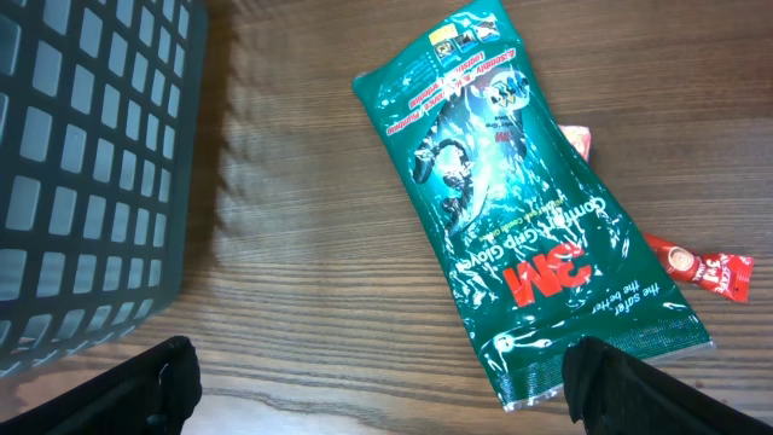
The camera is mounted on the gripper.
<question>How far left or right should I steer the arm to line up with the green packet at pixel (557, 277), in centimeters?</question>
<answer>right: 11.9 cm</answer>
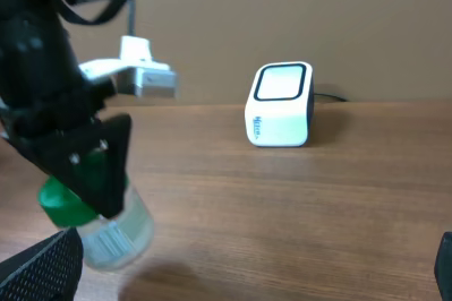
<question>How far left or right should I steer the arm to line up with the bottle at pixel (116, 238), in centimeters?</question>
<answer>left: 11.2 cm</answer>
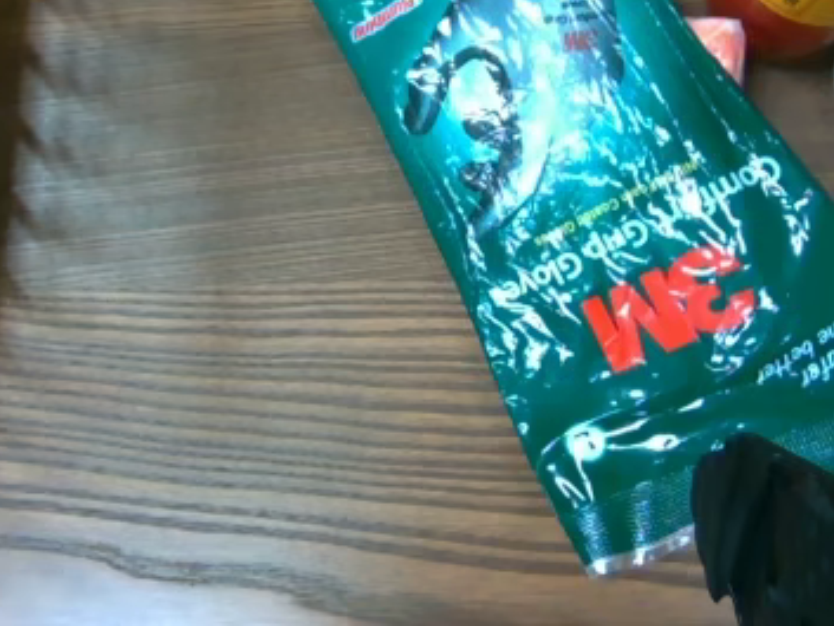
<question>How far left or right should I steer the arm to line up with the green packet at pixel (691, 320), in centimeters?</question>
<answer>right: 12.2 cm</answer>
